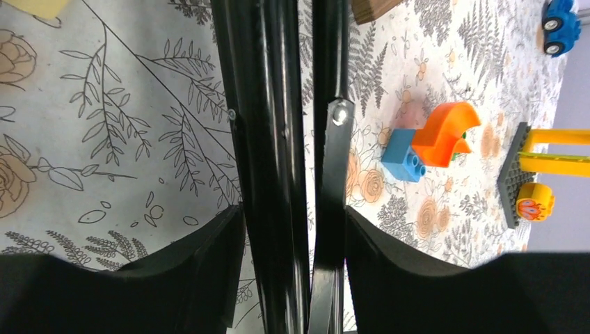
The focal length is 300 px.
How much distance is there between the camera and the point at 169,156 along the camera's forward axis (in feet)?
0.428

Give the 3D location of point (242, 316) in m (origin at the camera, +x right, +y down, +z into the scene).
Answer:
(-0.030, 0.082, 0.166)

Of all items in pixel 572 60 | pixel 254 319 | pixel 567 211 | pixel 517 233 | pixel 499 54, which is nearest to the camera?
pixel 254 319

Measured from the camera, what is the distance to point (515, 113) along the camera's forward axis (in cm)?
46.1

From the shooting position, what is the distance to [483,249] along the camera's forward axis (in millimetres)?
437

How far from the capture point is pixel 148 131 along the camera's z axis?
0.406ft

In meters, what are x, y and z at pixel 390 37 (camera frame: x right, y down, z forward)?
(0.072, -0.101, 0.226)

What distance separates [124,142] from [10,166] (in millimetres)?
35

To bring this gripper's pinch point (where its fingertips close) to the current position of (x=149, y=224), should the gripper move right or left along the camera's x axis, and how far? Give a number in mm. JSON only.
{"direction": "left", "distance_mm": 61}

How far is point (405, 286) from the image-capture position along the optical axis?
55mm

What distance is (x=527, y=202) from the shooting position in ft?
1.504

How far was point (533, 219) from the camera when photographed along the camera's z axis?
479mm

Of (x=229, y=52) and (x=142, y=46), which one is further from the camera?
(x=142, y=46)

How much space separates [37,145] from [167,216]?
5.3 centimetres

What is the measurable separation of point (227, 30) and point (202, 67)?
0.053m

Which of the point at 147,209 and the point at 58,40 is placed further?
the point at 147,209

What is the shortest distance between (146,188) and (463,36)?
0.336 m

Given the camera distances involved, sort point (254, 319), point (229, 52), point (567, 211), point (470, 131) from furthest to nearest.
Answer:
point (567, 211) → point (470, 131) → point (254, 319) → point (229, 52)

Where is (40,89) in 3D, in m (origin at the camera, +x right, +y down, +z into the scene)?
(-0.087, -0.027, 0.100)

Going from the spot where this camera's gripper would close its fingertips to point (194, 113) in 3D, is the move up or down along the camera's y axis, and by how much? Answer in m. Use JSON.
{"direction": "up", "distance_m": 0.044}

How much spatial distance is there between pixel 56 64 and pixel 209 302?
3.78 inches

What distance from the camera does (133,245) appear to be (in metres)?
0.125

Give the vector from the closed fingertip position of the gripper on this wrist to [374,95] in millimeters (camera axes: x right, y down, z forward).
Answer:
(60, -74, 72)

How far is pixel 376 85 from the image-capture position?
0.222 metres

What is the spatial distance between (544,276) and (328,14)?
9.1cm

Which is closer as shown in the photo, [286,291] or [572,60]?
[286,291]

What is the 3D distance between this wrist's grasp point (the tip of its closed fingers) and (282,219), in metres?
0.041
